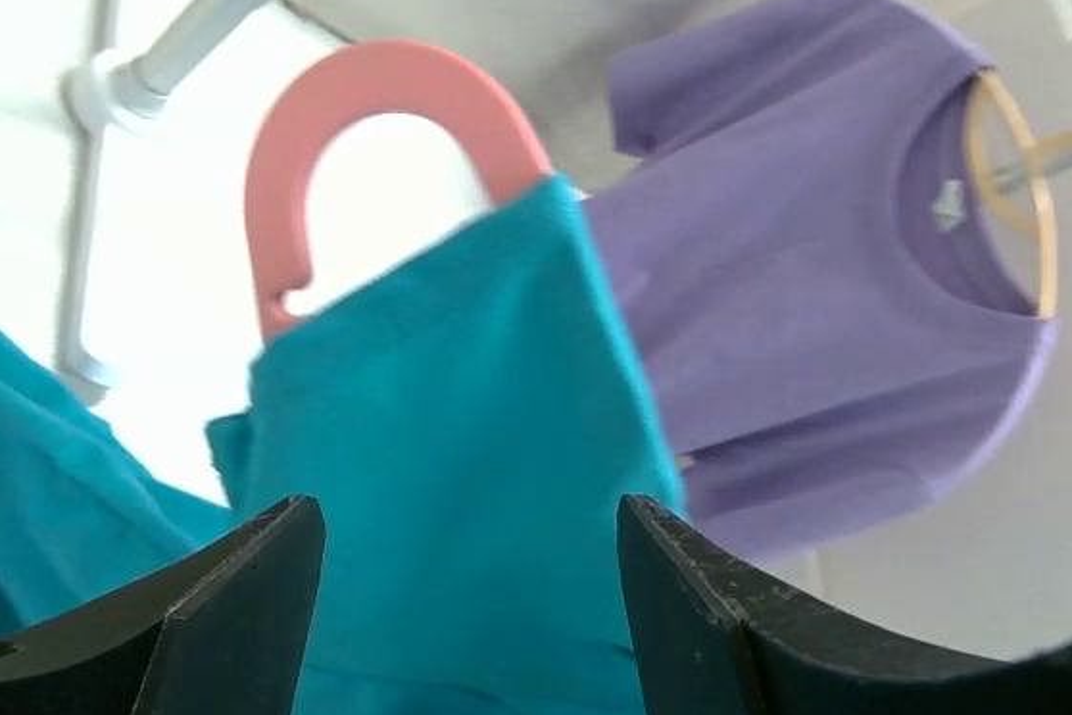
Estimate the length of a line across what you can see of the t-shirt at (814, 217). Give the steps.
Physical size ≈ 44.2 cm
Endpoints: (744, 10), (914, 508)
Size in pixels = √((914 − 744)² + (508 − 10)²) = 526 px
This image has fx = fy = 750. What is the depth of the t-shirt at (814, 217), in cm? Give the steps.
Distance from the camera = focal length × physical size ÷ size in pixels = 750 × 44.2 ÷ 526 = 63.0 cm
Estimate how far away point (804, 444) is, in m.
0.625
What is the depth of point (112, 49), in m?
0.454
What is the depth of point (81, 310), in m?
0.401
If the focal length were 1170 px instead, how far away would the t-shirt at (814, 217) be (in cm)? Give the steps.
Distance from the camera = focal length × physical size ÷ size in pixels = 1170 × 44.2 ÷ 526 = 98.3 cm
